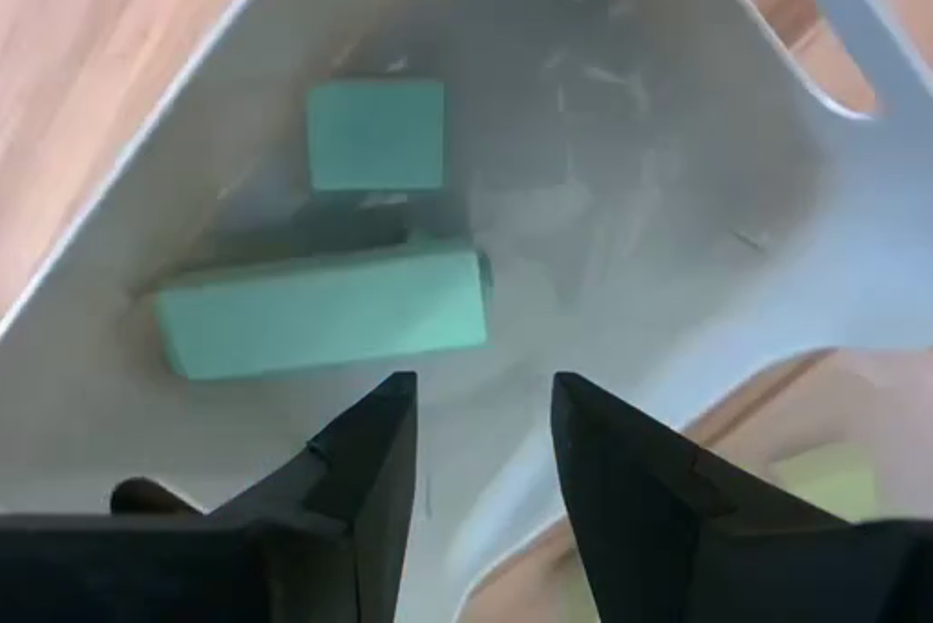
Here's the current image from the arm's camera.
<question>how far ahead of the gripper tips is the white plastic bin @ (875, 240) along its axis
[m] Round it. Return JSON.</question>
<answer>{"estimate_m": 0.03}</answer>
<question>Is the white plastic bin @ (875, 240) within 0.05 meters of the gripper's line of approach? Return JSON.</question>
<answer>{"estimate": false}</answer>
